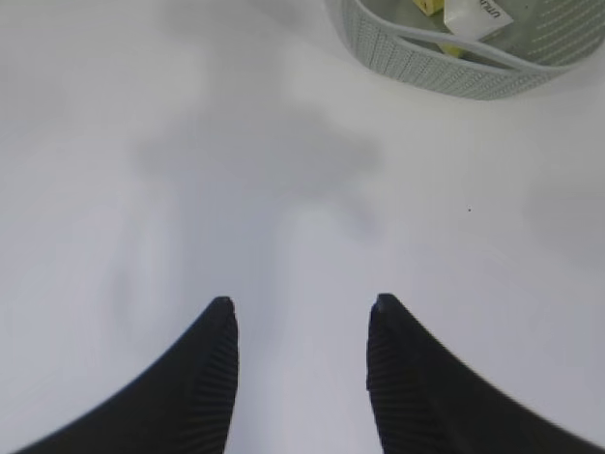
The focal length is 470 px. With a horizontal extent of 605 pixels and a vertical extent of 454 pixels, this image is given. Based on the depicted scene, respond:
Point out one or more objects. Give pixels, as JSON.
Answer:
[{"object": "waste paper", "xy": [458, 11]}]

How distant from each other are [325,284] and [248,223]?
67mm

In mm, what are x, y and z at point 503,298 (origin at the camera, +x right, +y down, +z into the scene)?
(135, 48, 323)

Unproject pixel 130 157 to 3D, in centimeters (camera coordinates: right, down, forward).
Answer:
(-11.9, -4.8, 33.0)

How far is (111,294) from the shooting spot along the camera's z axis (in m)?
0.322

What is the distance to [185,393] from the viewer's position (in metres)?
0.077

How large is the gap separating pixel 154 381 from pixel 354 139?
273 millimetres

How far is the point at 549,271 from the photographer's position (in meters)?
0.325

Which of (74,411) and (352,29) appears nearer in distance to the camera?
(352,29)

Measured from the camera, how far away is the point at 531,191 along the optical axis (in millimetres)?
330

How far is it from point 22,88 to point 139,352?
0.659 feet

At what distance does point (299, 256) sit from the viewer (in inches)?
12.79

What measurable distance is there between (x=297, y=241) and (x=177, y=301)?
0.295ft

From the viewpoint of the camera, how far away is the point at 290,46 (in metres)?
0.338

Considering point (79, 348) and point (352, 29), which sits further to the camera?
point (79, 348)

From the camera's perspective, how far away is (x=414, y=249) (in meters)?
0.326

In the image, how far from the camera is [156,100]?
0.333 m
